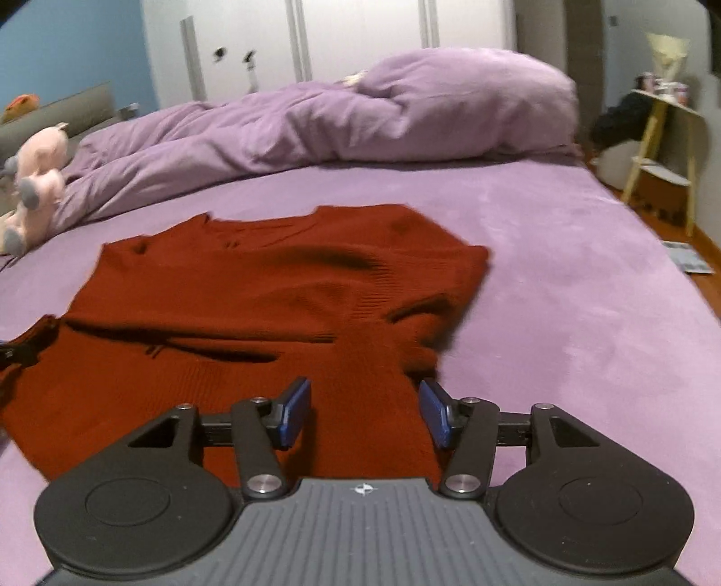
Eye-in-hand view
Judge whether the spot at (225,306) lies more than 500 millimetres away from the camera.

No.

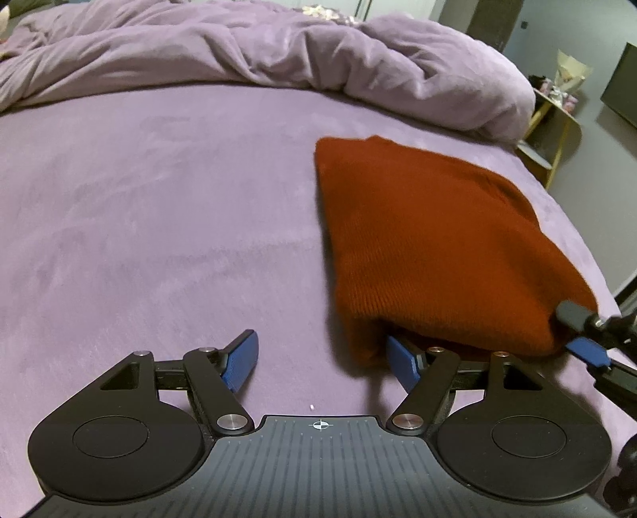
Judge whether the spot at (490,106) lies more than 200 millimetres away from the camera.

Yes.

